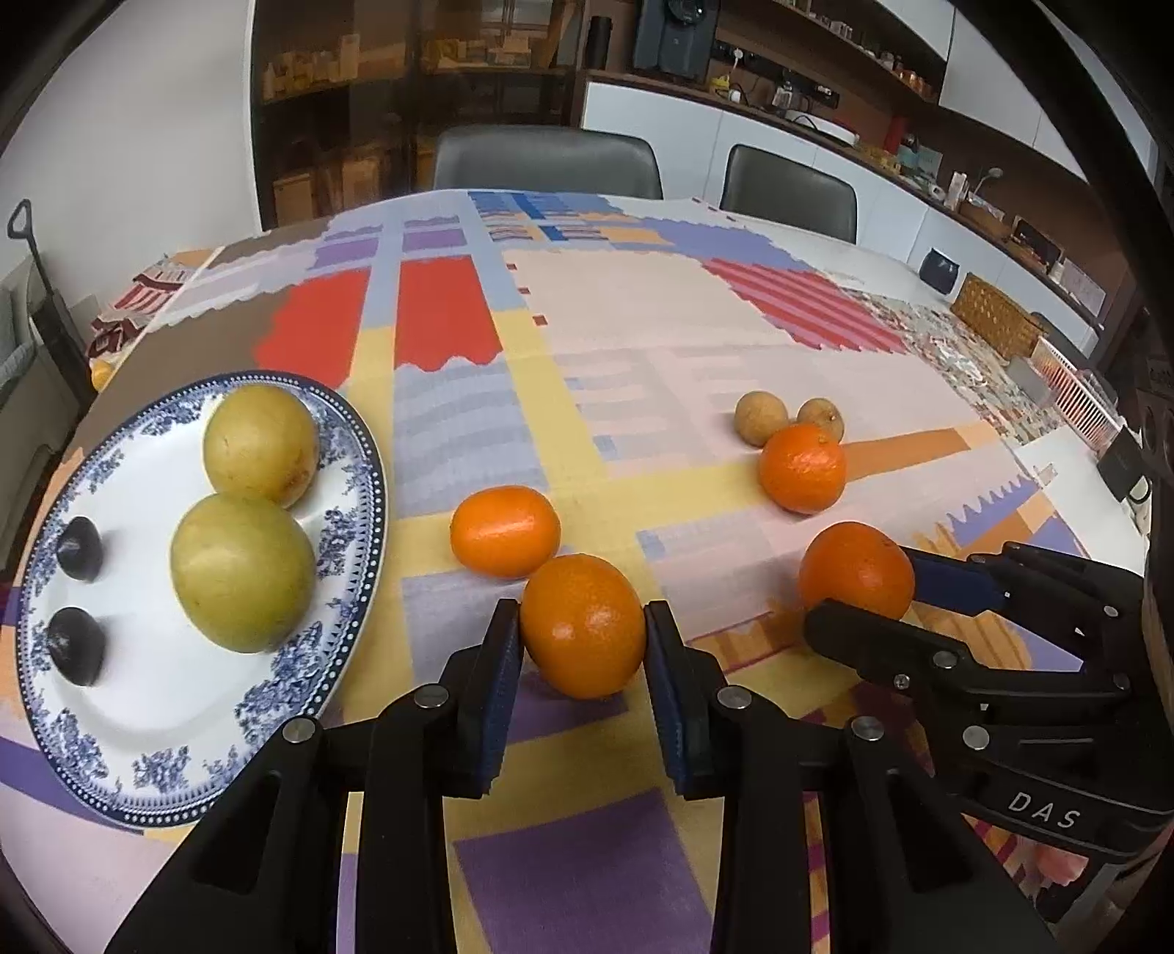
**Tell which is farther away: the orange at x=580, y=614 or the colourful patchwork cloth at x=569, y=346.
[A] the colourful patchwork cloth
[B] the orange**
[A]

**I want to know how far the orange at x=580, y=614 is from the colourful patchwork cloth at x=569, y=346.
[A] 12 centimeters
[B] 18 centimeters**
[B]

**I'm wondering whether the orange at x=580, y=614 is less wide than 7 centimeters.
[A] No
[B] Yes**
[B]

